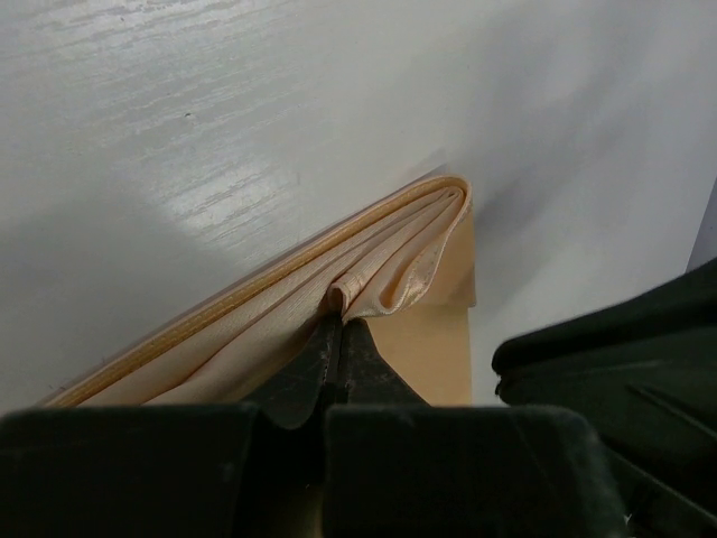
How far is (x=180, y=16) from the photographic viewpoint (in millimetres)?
92

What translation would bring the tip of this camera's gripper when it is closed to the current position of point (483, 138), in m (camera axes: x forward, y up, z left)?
(0.027, 0.071, -0.055)

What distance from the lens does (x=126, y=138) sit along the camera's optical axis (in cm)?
9.3

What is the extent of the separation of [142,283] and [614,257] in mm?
353

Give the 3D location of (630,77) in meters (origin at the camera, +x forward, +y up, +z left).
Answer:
(0.248, 0.113, -0.154)

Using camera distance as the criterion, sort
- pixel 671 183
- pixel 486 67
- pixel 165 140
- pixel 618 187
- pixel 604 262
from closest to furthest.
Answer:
pixel 165 140 < pixel 486 67 < pixel 618 187 < pixel 604 262 < pixel 671 183

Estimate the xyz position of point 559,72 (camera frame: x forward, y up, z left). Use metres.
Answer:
(0.197, 0.092, -0.090)

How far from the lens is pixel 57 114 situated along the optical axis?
0.276 feet

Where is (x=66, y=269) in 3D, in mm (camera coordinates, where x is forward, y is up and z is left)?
(94, 1, 64)

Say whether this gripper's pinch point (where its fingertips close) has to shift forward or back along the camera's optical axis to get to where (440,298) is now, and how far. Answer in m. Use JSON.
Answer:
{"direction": "forward", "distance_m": 0.036}

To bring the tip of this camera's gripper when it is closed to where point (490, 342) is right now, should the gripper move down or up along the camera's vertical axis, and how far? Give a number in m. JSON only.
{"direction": "down", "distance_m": 0.022}

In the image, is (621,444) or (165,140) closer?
(165,140)

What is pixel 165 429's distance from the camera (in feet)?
0.11

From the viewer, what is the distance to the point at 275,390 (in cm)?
8.3

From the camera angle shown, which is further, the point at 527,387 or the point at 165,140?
the point at 527,387

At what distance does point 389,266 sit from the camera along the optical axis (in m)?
0.15

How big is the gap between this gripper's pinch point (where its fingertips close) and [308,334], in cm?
1.5

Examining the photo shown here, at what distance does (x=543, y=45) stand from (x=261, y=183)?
0.14 meters

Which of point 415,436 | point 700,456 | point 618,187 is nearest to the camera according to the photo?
point 415,436

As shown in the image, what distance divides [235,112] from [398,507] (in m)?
0.10

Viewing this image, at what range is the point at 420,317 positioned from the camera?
0.18m

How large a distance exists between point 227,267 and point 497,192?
0.13m

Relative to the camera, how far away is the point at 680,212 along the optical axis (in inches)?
17.46

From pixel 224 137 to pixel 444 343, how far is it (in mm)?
136

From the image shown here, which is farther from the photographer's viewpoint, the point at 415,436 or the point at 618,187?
the point at 618,187

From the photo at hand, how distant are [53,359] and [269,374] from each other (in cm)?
5.6

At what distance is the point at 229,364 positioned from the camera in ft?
0.40
